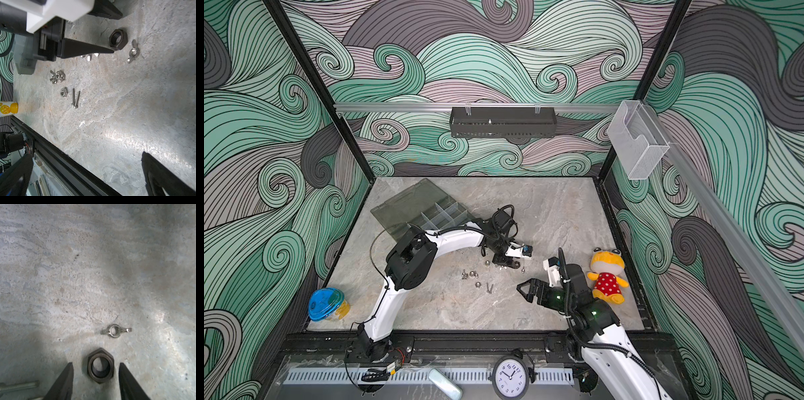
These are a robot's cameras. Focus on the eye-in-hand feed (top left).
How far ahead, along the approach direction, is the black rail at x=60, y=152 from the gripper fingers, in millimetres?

136

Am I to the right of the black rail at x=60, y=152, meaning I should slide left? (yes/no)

yes

